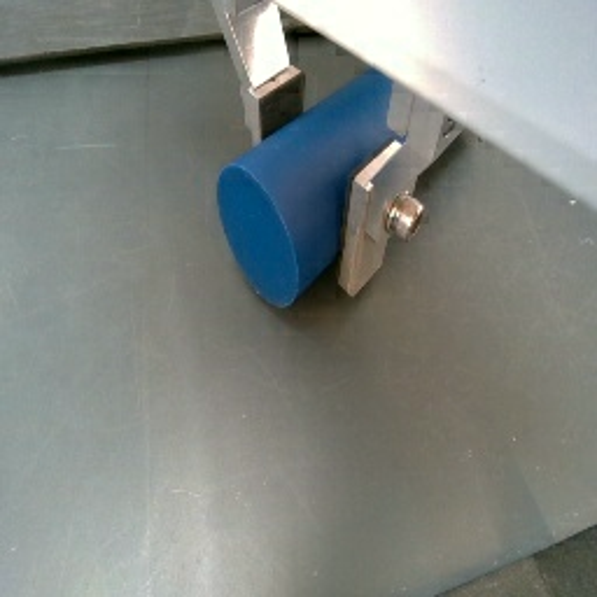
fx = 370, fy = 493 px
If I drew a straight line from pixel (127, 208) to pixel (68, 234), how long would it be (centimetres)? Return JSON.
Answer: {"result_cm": 2.5}
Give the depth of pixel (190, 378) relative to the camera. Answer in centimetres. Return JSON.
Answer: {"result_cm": 12.5}
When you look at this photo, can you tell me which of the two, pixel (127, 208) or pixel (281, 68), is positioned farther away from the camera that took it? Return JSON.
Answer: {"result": "pixel (127, 208)"}
